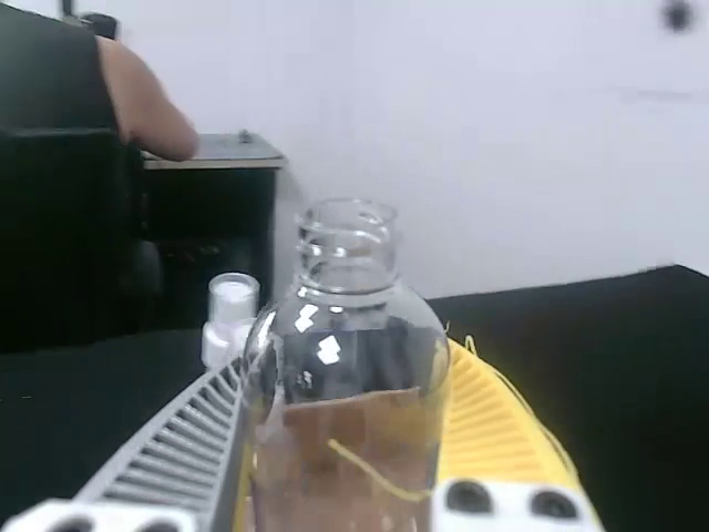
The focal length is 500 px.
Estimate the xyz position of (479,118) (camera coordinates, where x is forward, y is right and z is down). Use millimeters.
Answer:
(1139, 310, -319)

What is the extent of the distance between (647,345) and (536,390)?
0.166 metres

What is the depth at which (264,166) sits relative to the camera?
161.0cm

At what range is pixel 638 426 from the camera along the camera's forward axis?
0.375 meters

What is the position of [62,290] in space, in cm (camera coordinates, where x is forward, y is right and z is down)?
(65.4, -36.1, 4.1)

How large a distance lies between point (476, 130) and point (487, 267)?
315 millimetres

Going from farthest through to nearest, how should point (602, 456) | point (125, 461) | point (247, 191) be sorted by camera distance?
point (247, 191) → point (602, 456) → point (125, 461)

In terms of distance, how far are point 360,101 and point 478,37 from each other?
1.834ft

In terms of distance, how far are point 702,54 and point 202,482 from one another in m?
0.892

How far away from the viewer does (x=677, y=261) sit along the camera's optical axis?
788 millimetres

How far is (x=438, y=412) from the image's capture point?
0.332 ft

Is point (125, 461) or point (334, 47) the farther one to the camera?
point (334, 47)

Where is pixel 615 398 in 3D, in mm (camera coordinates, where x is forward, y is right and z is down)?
(406, 220, 112)

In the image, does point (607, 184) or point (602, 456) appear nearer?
point (602, 456)

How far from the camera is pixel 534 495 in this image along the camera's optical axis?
2.97 inches

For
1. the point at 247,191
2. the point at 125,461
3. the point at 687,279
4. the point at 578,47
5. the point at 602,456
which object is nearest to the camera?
the point at 125,461

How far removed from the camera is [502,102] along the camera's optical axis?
107.0 cm

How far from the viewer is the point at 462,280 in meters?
1.252

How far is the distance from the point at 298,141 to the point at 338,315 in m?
1.720

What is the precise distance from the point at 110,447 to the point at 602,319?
18.90 inches

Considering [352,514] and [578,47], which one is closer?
[352,514]

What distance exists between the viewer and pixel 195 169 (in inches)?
60.35

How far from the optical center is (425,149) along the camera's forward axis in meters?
1.329
